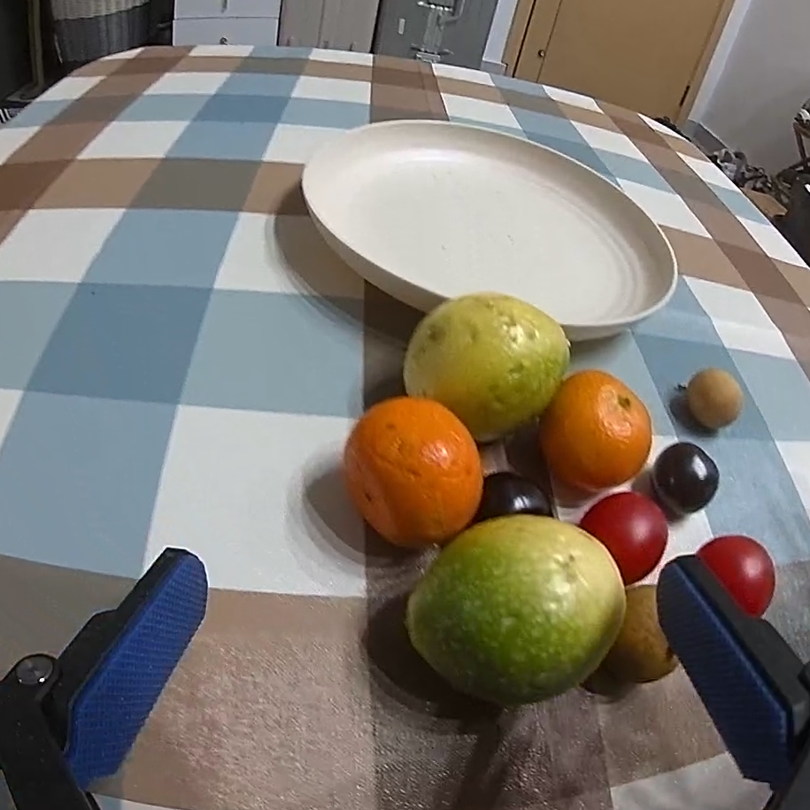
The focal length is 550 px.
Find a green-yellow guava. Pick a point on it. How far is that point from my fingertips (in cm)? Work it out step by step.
Where the fingertips would meet: at (429, 538), depth ~ 13.1 cm
Green-yellow guava: at (484, 365), depth ~ 15.8 cm
Forward = object depth - fingertip depth = 15.8 - 13.1 = 2.7 cm
Right of the fingertips ~ 1.6 cm
Down from the fingertips ~ -4.4 cm
Straight-line distance = sqrt(forward**2 + right**2 + down**2) = sqrt(2.7**2 + 1.6**2 + (-4.4)**2) = 5.4 cm
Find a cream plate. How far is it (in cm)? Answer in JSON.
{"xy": [490, 233], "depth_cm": 28.2}
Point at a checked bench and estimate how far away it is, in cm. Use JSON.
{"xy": [2, 393], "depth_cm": 15.9}
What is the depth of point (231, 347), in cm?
19.8
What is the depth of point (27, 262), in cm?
20.5
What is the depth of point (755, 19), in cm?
163.2
